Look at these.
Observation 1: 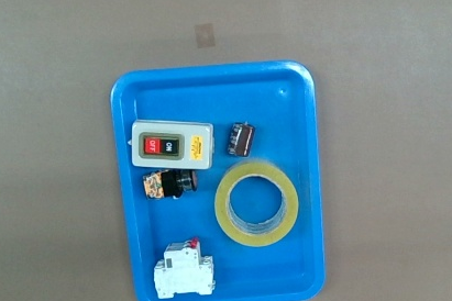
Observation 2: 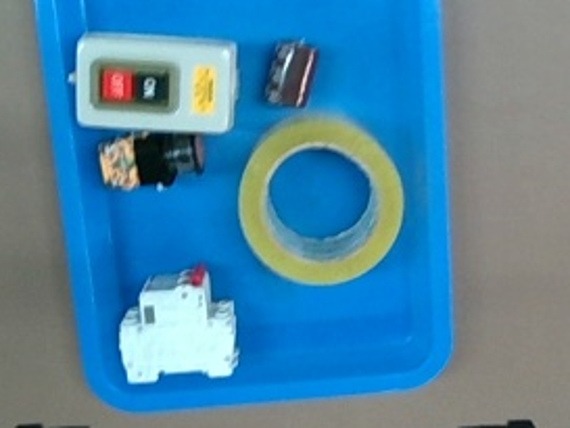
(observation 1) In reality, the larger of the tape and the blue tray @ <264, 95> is the blue tray.
